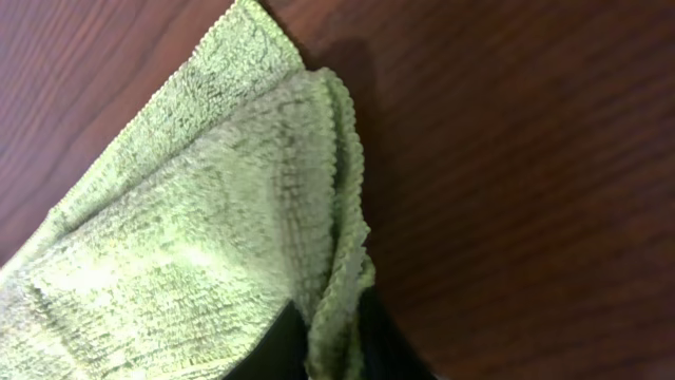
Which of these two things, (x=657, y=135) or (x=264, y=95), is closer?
(x=657, y=135)

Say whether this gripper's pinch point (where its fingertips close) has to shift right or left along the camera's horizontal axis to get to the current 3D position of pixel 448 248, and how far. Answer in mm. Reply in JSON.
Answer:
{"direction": "right", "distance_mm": 28}

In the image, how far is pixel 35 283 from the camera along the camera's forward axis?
177 mm

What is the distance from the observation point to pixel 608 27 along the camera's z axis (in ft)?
0.218

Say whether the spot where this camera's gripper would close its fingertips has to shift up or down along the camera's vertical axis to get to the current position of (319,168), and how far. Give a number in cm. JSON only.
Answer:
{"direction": "up", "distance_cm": 4.0}

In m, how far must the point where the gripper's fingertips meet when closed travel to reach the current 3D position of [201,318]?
0.053

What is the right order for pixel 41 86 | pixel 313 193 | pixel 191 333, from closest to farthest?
pixel 313 193, pixel 191 333, pixel 41 86

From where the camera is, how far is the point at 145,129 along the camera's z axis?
13.0 cm

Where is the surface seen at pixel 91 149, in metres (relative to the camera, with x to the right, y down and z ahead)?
(-0.112, -0.018, 0.157)

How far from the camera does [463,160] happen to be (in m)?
0.081

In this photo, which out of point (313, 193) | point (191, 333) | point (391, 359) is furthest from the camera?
point (191, 333)

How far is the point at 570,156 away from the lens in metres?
0.071

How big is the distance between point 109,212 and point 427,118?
0.427ft

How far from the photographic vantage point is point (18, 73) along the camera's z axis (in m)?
0.184

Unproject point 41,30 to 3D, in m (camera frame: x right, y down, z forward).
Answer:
(-0.145, -0.078, 0.168)

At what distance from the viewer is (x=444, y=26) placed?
3.16 inches

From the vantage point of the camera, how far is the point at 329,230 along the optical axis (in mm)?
85

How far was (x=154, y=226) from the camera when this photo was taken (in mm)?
123

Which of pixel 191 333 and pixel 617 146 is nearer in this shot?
pixel 617 146

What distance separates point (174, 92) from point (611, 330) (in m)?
0.140

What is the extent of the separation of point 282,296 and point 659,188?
0.294 feet

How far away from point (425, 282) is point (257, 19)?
0.295 feet

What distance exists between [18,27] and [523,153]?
0.802 feet

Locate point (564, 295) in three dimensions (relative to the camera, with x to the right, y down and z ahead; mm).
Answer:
(50, 23, 74)

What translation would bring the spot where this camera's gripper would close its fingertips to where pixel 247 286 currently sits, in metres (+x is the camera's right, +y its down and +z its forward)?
(-0.027, -0.004, 0.011)
